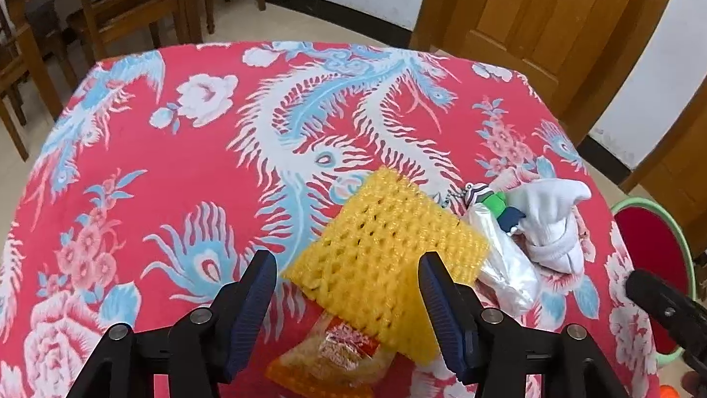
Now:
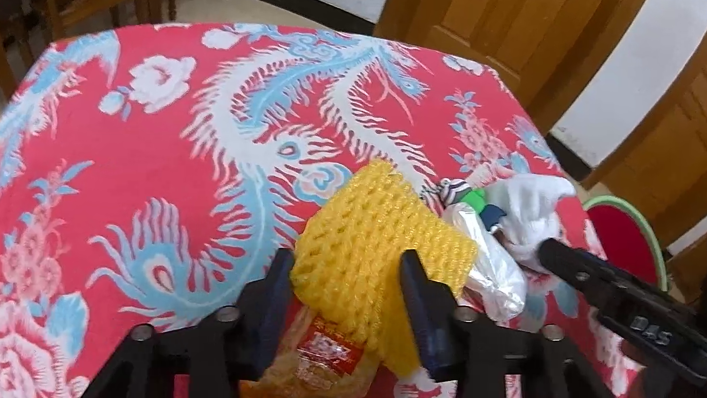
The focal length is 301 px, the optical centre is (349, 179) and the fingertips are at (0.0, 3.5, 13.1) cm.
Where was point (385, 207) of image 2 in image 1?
[396, 211]
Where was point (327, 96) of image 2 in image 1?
[360, 108]
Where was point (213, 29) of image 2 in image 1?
[253, 48]
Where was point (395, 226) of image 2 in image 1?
[408, 228]
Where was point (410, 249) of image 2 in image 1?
[430, 251]
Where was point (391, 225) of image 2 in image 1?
[404, 227]
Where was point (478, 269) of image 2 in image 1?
[491, 265]
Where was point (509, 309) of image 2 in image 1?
[519, 305]
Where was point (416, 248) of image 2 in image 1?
[434, 247]
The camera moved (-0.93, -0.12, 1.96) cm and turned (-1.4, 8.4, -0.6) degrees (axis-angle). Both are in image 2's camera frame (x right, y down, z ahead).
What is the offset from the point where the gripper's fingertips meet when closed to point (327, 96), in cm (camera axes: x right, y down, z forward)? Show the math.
Same point in image 1: (360, 108)
Lens distortion: too large to triangulate
Depth ≈ 23.2 cm
Right of the camera ≈ -1.8 cm
Down from the camera ≈ -6.6 cm
Offset = (right, down, depth) − fingertips = (-1.8, -6.6, 23.2) − (0.0, 3.5, 13.1) = (-1.8, -10.1, 10.1) cm
Between the fingers? no
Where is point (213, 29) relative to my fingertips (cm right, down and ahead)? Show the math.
Same point in image 1: (253, 48)
Lens distortion: too large to triangulate
Depth ≈ 25.1 cm
Right of the camera ≈ -13.5 cm
Down from the camera ≈ -14.8 cm
Offset = (right, down, depth) − fingertips = (-13.5, -14.8, 25.1) − (0.0, 3.5, 13.1) = (-13.5, -18.3, 12.0) cm
Between the fingers? no
